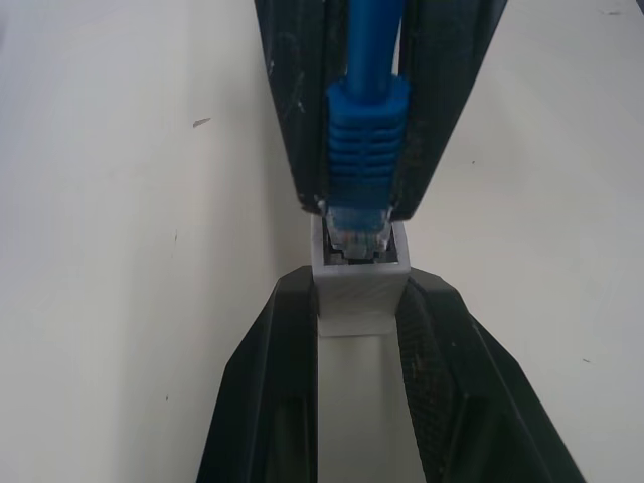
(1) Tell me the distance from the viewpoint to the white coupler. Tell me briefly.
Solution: Measured from the camera, the white coupler is 0.08m away.
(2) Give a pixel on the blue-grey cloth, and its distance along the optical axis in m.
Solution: This photo doesn't show any blue-grey cloth.
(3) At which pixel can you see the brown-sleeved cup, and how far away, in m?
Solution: There isn't a brown-sleeved cup in this view.
